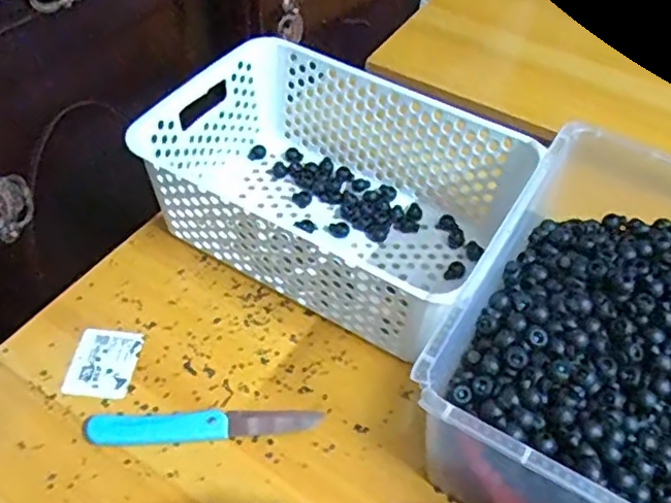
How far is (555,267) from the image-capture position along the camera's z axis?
0.47 meters

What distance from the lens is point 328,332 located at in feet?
1.76

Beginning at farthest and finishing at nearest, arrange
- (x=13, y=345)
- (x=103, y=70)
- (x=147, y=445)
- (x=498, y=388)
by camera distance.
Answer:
(x=103, y=70)
(x=13, y=345)
(x=147, y=445)
(x=498, y=388)

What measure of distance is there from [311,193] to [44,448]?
32.4 centimetres

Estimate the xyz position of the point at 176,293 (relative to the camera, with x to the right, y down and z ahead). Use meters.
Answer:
(-0.140, 0.037, 0.555)

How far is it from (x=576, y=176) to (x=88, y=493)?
446 millimetres

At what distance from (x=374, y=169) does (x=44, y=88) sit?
0.31 metres

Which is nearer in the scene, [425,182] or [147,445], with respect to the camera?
[147,445]

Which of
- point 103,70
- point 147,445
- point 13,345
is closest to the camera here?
point 147,445

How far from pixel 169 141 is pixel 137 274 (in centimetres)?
12.2

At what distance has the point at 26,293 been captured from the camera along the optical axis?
64.0 cm

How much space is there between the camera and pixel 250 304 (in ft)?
1.80

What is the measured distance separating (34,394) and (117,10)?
33.9 centimetres

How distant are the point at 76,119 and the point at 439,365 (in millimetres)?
415

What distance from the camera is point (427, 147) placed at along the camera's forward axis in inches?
23.64

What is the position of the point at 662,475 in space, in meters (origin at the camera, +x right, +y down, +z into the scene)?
(0.199, 0.137, 0.387)

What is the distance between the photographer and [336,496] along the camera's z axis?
1.473ft

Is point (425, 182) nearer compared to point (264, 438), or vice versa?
point (264, 438)

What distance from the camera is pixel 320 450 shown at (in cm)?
46.8

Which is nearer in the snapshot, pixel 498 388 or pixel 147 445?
pixel 498 388

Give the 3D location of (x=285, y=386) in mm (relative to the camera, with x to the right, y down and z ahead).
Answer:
(-40, 106, 501)

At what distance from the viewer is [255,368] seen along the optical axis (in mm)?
510

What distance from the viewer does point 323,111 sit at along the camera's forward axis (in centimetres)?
64.0
